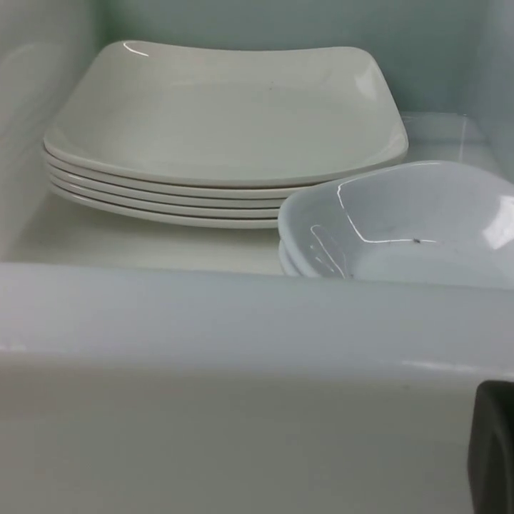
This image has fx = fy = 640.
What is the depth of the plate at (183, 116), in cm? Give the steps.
Physical size ≈ 23.7 cm
Edges: (61, 111), (401, 120)
Size in pixels = √((401 - 61)² + (120 - 111)²) = 340 px
Distance from the camera = focal length · physical size / size in pixels = 640 · 23.7 / 340 = 44.6 cm
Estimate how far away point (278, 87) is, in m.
0.526
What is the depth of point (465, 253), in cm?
28.0
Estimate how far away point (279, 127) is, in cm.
47.2
